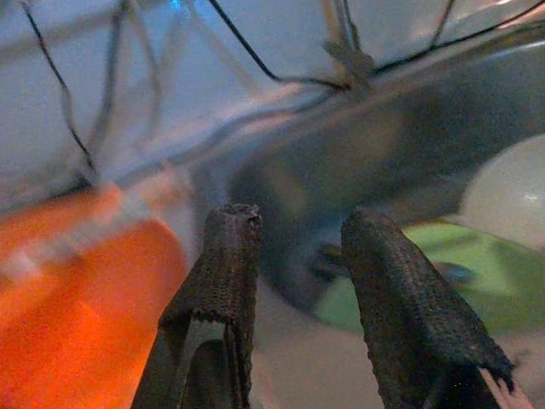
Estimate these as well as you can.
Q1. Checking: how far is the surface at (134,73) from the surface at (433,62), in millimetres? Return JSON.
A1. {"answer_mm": 420}

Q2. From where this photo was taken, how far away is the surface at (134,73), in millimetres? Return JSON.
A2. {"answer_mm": 436}

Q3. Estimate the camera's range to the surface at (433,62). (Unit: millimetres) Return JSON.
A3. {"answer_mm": 494}

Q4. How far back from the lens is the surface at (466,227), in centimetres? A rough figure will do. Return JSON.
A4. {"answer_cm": 42}

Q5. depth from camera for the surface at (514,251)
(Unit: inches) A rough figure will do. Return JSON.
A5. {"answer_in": 14}

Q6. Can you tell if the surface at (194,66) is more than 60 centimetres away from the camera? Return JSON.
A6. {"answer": false}

